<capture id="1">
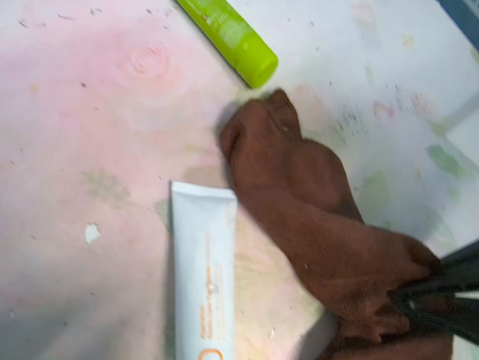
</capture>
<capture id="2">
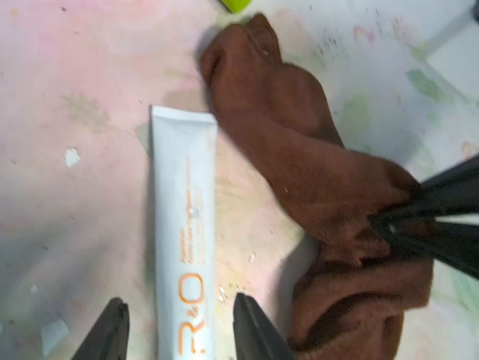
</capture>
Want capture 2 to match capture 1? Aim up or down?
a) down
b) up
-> b
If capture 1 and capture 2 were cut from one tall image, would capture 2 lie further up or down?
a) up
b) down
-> b
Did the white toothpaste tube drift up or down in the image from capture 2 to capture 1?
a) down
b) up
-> a
